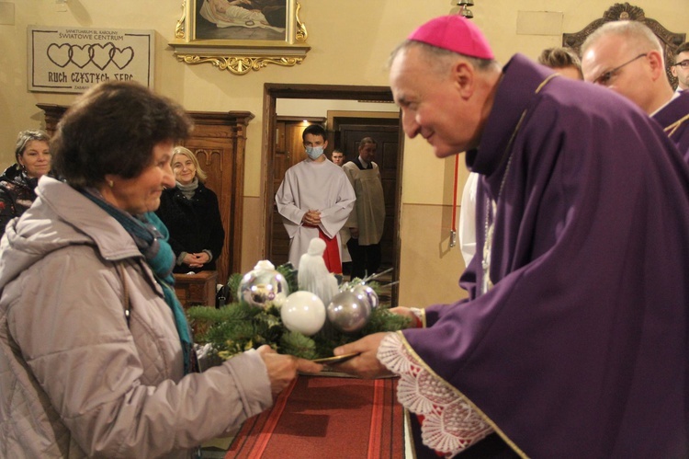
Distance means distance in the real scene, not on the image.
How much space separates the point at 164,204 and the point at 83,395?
3342mm

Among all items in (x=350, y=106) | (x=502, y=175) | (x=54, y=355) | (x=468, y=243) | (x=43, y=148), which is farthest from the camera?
(x=350, y=106)

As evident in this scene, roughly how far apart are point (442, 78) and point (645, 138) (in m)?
0.44

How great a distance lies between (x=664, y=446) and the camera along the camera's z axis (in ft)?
4.29

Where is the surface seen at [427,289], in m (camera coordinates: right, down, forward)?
(0.80, 0.57, 6.18)

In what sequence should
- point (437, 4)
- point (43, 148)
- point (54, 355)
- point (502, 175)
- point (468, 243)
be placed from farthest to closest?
point (437, 4), point (43, 148), point (468, 243), point (502, 175), point (54, 355)

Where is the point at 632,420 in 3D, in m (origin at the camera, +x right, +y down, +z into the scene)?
(0.58, 0.39, 1.30)

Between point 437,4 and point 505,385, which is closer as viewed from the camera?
point 505,385

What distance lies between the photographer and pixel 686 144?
85.3 inches

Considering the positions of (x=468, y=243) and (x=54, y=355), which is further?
(x=468, y=243)

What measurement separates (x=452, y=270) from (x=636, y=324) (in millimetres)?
4889

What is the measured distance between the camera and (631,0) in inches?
232

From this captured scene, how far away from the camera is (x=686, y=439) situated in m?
1.33

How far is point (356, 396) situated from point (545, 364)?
127 inches

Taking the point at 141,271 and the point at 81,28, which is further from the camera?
the point at 81,28

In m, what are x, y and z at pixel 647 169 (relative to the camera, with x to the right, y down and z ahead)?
(0.61, -0.12, 1.29)

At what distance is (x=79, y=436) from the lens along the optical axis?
1.26m

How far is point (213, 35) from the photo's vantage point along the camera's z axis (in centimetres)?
606

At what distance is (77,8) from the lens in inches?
242

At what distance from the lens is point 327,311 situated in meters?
1.55

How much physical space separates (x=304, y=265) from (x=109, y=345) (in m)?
0.56

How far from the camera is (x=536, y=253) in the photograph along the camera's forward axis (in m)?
1.35

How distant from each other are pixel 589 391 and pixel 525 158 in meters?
0.50
